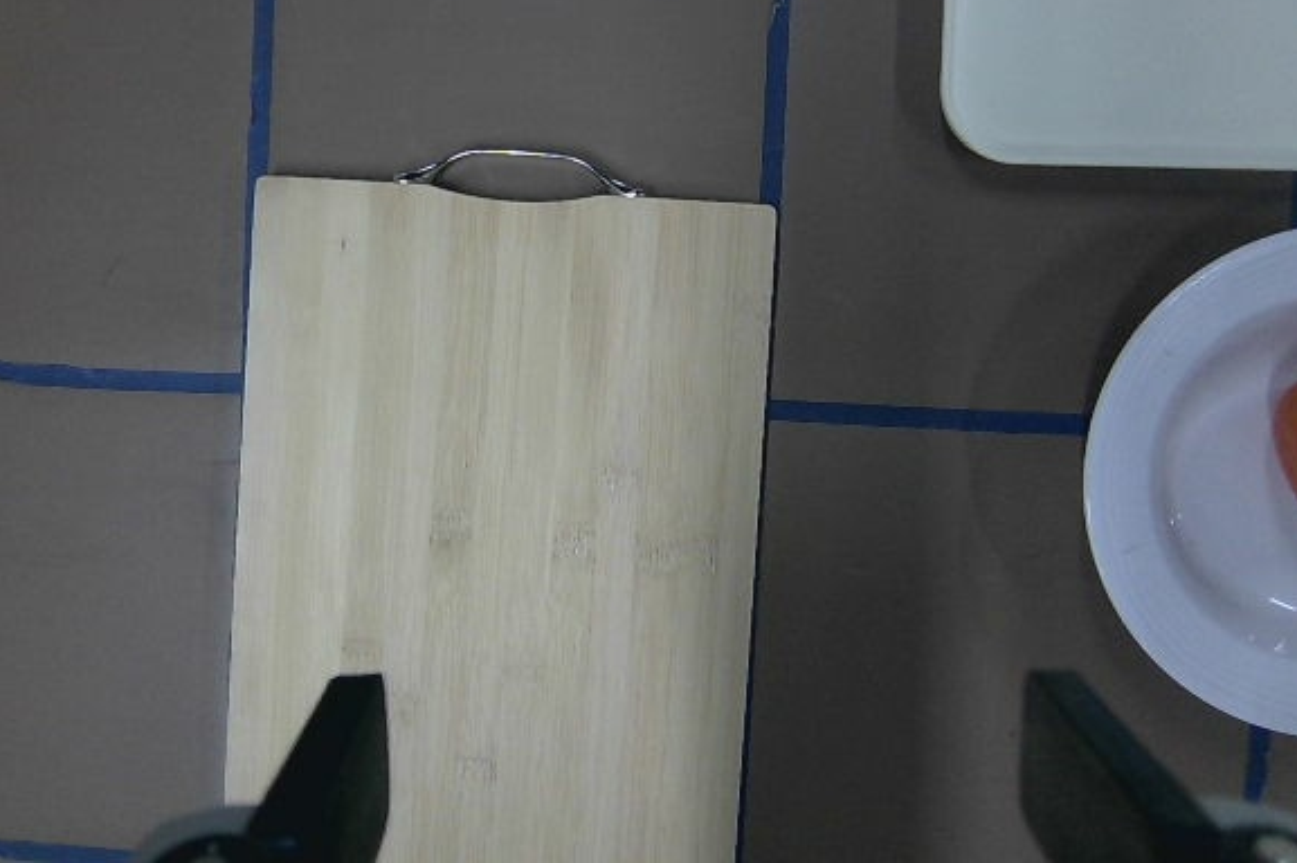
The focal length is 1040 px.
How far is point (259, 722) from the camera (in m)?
0.50
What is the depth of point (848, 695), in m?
0.49
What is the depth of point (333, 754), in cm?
12.4
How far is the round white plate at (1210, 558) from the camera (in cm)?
45.5
